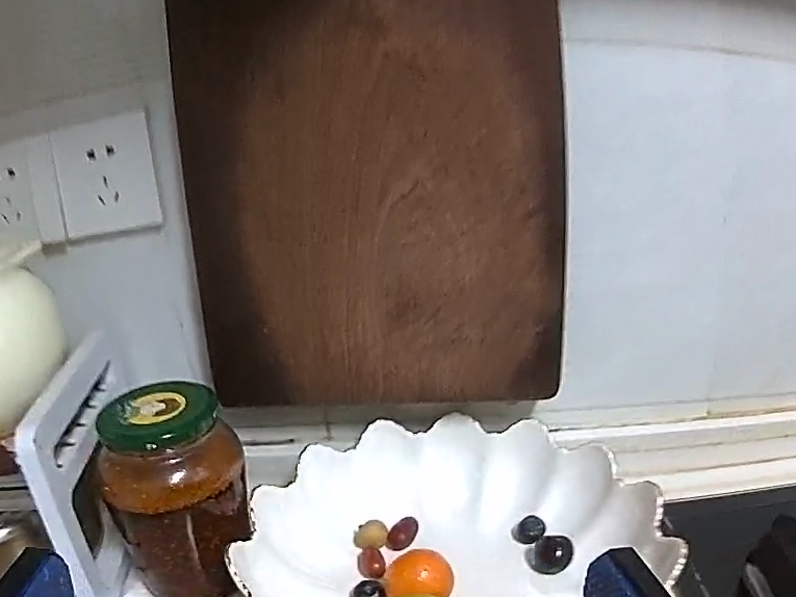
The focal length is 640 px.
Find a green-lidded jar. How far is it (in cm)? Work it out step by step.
Pixel: (170, 461)
Endpoints: (108, 505), (246, 482)
Size in the image = sqrt((246 - 108)**2 + (505 - 482)**2) = 140 px
True size ~ 9.3 cm
Distance = focal length * true size / size in the image = 640 * 9.3 / 140 = 42.5 cm
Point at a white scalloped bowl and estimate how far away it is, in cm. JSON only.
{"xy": [465, 479], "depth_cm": 50.2}
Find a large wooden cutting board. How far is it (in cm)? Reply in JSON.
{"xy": [366, 75], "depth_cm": 39.3}
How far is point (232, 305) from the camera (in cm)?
47.2
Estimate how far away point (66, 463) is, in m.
0.390
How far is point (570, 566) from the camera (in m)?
0.418
